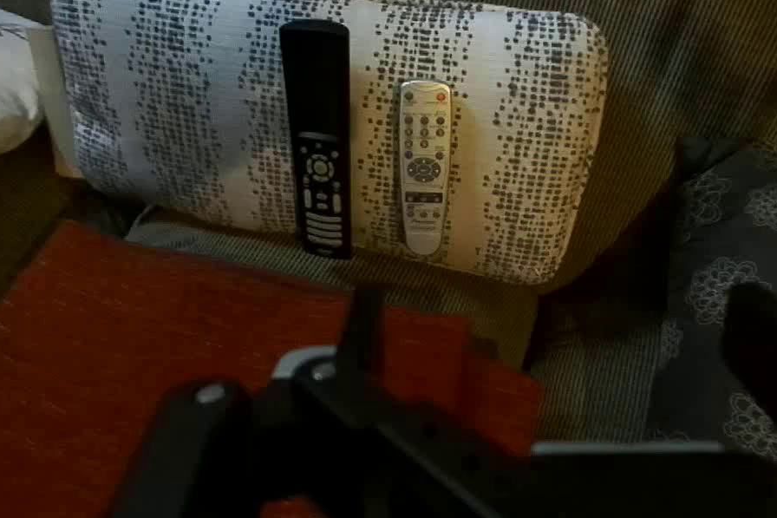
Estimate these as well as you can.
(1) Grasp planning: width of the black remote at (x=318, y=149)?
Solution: 5.6 centimeters.
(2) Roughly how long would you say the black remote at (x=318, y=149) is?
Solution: 22.8 centimeters.
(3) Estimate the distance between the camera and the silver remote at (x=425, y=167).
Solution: 57.9 centimeters.
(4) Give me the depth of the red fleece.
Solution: 55.5 centimeters.
